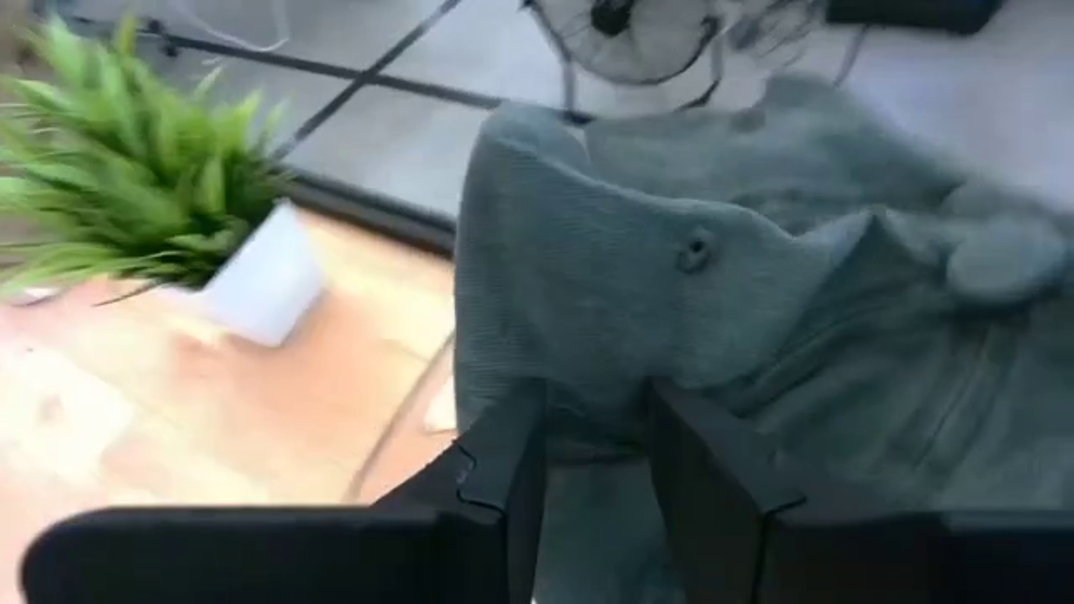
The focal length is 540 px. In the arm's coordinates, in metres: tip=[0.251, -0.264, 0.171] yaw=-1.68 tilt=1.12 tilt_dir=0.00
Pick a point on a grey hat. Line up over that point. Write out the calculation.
Grey hat: pixel (672, 287)
Where the gripper would land: (592, 398)
Error right in the image ≈ 0.019 m
Error up in the image ≈ 0.018 m
Image right, in the arm's axes = (cos(yaw), sin(yaw)) = (cos(-1.68), sin(-1.68)) = (-0.109, -0.994)
Image up, in the arm's axes = (-sin(yaw), cos(yaw)) = (0.994, -0.109)
Move = error right × image right + error up × image up = 0.019 × (-0.109, -0.994) + 0.018 × (0.994, -0.109) = (0.016, -0.021) m
Goal = tip + move = (0.251, -0.264) + (0.016, -0.021) = (0.267, -0.285) m
Distance to move = √(0.016² + (-0.021)²) = 0.026 m
Already lined up (within 0.02 m)? 0.026 ≥ 0.02, so no
